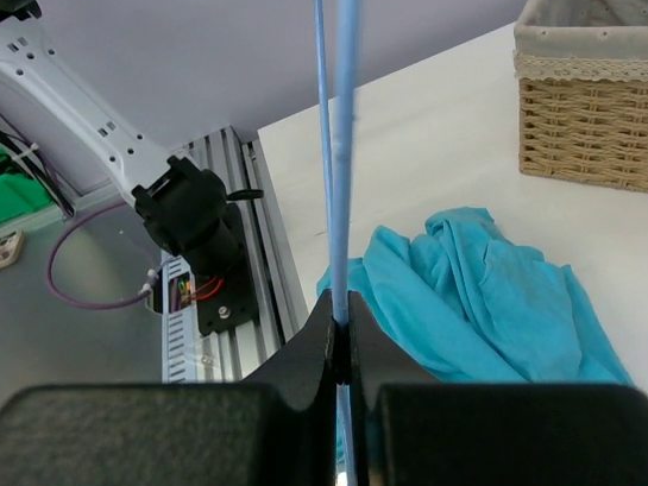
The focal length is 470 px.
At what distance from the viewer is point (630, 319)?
38.6 cm

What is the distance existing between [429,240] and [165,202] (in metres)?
0.261

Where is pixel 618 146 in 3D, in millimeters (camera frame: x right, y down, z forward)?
(288, -94, 437)

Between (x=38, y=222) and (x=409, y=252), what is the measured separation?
0.670 m

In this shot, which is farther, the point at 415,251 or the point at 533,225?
the point at 533,225

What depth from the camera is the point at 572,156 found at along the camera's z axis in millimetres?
473

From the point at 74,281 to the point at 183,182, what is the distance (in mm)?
304

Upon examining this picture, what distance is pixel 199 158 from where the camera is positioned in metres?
0.758

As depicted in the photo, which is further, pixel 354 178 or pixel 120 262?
pixel 120 262

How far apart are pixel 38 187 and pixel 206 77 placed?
348 mm

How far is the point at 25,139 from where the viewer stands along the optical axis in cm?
72.3

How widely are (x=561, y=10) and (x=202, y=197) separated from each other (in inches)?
16.97

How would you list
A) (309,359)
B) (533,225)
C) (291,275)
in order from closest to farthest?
(309,359) < (533,225) < (291,275)

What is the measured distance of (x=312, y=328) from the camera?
4.36 inches

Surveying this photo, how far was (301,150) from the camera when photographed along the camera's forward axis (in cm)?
69.4

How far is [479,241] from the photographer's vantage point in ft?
1.333

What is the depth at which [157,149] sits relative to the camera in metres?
0.478

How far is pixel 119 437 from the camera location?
0.033 m

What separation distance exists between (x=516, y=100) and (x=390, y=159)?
191 millimetres

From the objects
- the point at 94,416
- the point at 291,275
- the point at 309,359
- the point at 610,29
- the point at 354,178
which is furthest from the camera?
the point at 354,178

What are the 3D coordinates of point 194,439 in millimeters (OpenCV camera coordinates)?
(-9, 13, 32)

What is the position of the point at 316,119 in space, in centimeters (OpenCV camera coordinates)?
(-1.1, -19.4, 73.2)

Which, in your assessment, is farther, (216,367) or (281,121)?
(281,121)
